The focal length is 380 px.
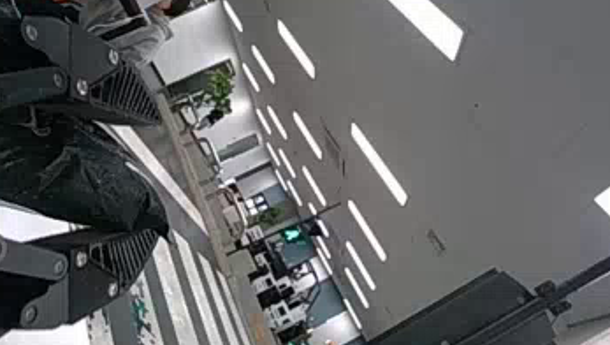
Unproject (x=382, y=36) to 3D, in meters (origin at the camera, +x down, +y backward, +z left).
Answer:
(-1.269, -3.583, -0.712)

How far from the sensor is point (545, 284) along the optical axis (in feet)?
4.933

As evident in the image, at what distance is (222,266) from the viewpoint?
6.574 meters

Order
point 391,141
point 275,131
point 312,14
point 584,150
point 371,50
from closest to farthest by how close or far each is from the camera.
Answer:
point 584,150 < point 371,50 < point 391,141 < point 312,14 < point 275,131

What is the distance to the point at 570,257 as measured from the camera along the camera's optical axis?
2559mm

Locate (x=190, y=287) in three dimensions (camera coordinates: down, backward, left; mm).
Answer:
(1260, -4107, 1255)

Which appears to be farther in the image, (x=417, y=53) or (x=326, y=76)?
(x=326, y=76)

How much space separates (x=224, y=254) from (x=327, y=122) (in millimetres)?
2995

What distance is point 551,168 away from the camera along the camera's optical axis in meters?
2.391

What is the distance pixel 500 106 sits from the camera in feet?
8.434

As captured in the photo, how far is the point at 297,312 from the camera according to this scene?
9.435 metres

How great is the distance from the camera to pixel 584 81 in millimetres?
1961

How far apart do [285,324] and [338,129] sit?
5.500 metres

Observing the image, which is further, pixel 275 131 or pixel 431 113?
pixel 275 131

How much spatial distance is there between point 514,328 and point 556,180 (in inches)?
51.92

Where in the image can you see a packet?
(64, 173)

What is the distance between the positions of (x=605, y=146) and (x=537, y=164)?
19.19 inches

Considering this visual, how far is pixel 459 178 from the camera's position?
11.076 ft
